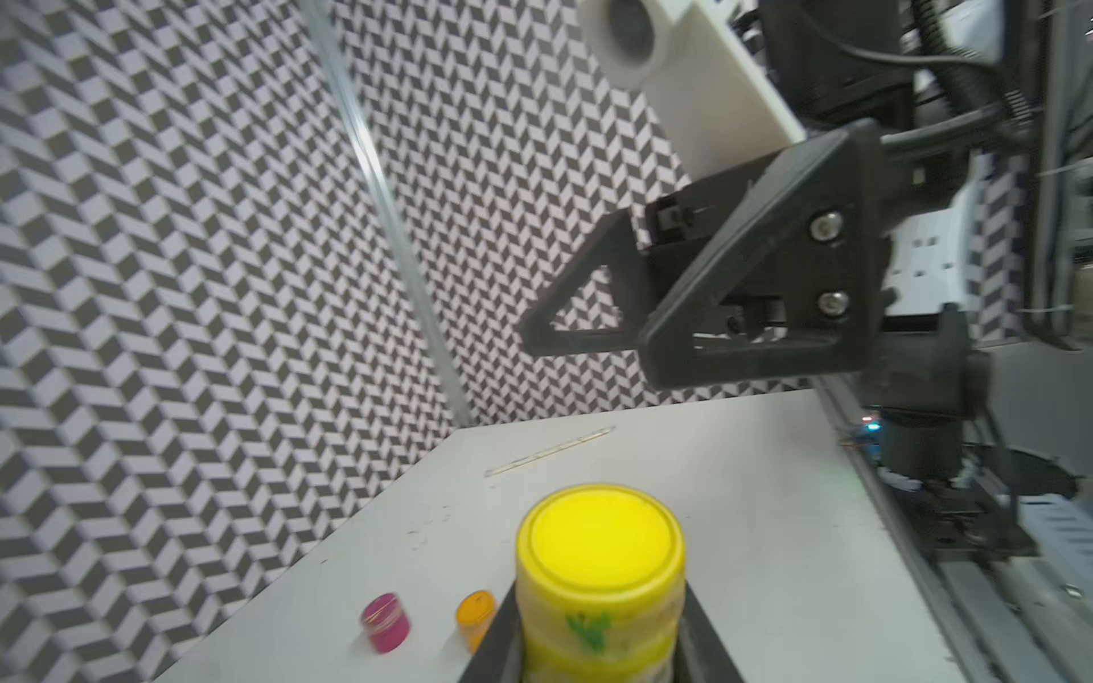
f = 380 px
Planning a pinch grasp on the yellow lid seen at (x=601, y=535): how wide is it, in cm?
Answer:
3.1 centimeters
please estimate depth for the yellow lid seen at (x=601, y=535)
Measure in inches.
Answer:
2.9 inches
